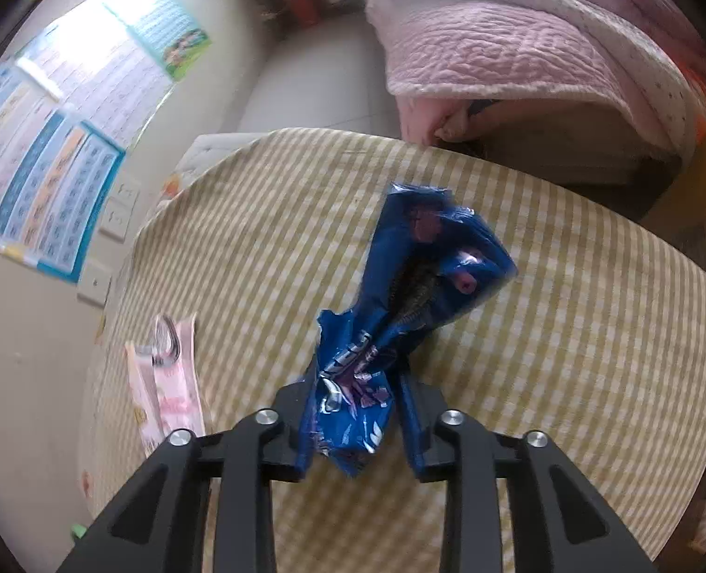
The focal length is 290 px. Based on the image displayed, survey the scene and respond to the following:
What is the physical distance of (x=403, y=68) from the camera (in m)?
0.177

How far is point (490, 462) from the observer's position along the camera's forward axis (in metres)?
0.055

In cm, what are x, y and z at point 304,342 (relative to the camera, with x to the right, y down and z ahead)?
(-2.5, 2.9, 14.7)

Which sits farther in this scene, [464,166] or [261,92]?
[261,92]

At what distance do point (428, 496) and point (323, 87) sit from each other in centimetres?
130.1

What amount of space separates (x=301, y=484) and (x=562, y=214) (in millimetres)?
205

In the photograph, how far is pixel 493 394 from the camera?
0.367 ft

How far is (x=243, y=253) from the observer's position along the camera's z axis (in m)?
0.180

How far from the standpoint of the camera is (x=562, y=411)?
0.097 meters

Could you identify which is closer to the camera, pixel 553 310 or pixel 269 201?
pixel 553 310

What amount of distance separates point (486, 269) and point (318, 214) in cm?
11.1

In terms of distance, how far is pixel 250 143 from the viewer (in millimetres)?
213

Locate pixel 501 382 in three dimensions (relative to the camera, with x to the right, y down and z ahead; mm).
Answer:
(67, 43, 112)

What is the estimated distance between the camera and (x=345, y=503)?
0.114m

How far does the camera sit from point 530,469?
0.051m

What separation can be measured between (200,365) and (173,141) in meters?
0.917

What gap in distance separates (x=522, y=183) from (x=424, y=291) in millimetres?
103

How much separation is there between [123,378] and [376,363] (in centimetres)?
24.2

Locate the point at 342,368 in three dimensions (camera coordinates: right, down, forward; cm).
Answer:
(-0.4, 3.1, 10.5)

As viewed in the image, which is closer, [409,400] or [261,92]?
[409,400]

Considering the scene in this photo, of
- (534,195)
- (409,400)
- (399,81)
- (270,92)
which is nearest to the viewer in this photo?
(409,400)

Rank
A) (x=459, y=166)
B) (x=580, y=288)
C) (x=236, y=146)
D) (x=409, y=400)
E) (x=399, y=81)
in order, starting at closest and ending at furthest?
(x=409, y=400), (x=580, y=288), (x=459, y=166), (x=399, y=81), (x=236, y=146)

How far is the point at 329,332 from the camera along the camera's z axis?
0.377ft
